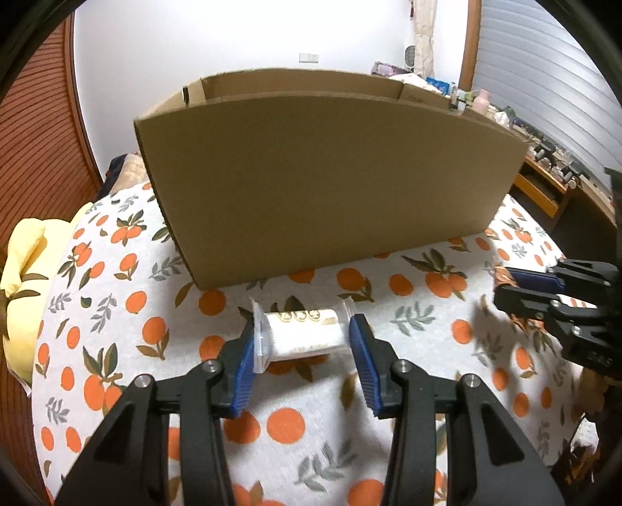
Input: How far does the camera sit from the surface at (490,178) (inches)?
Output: 6.1 inches
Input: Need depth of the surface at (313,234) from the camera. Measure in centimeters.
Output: 14.7 centimeters
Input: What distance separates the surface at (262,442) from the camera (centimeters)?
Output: 9.6 centimeters
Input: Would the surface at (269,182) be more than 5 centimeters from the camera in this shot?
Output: yes
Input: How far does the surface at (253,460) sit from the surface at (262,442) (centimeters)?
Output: 1.2 centimeters
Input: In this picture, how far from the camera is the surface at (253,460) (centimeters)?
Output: 8.8 centimeters
